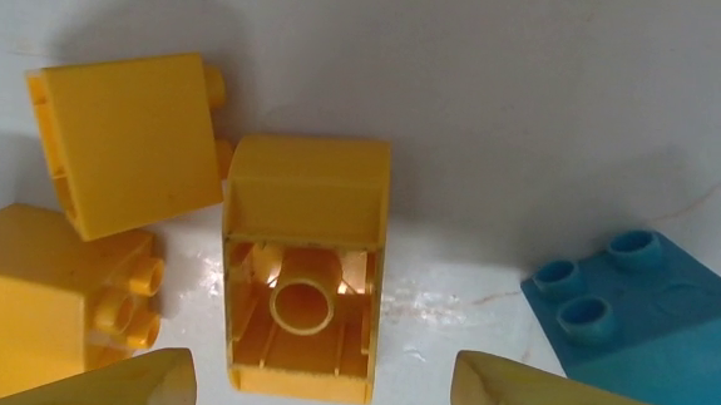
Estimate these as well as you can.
how much to nudge the hand left or right for the yellow brick @ (28, 305) 5.9 cm left
Is the blue lego @ (627, 314) less than 4 cm from the gripper's fingertips? Answer yes or no. No
The yellow brick @ (28, 305) — how far ahead of the fingertips along the approach axis? Approximately 0.8 cm
